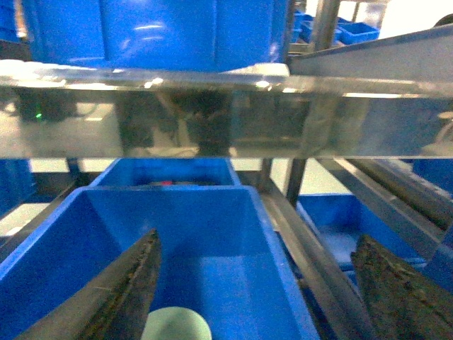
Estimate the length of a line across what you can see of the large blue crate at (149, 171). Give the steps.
Actual size ≈ 32.3 cm
Edges: (103, 172), (234, 171)
Size in the image = √((234 - 103)² + (172 - 171)²) = 131 px
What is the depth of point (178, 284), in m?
0.558
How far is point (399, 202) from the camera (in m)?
0.508
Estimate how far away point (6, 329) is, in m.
0.327
